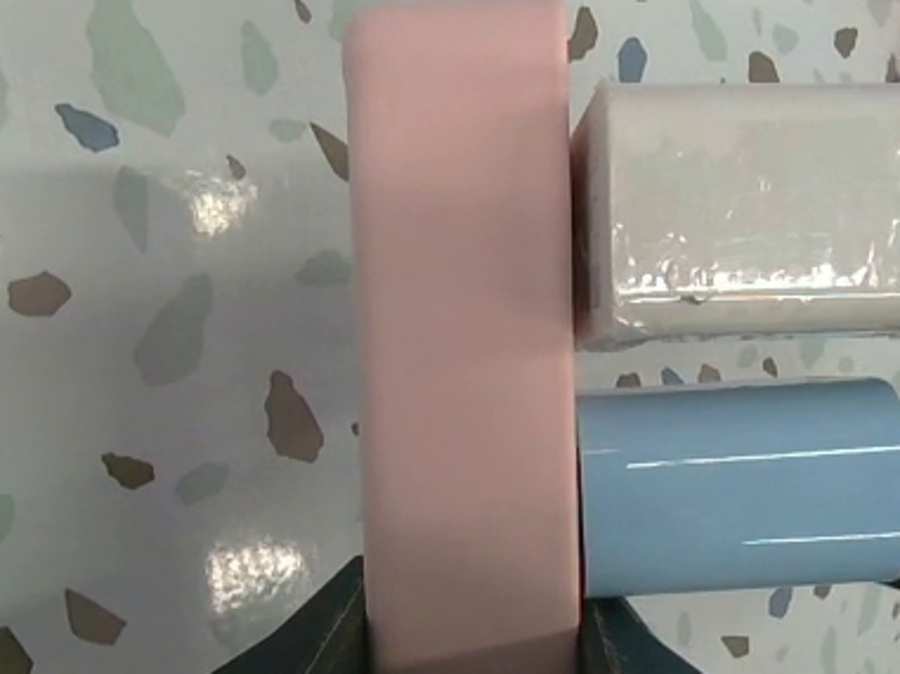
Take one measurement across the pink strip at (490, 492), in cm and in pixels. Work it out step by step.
Actual size ≈ 2.5 cm
Opposite edges: (364, 497), (574, 490)
Size in pixels = √((574 - 364)² + (497 - 490)²) = 210 px
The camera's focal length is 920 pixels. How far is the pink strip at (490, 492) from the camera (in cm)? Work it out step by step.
Depth = focal length × actual size / size in pixels = 920 × 2.5 / 210 = 11.0 cm
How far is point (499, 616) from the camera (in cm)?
11.3
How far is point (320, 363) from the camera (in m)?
0.201
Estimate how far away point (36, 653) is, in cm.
16.4
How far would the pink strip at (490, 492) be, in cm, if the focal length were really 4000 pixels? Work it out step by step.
Depth = focal length × actual size / size in pixels = 4000 × 2.5 / 210 = 47.6 cm
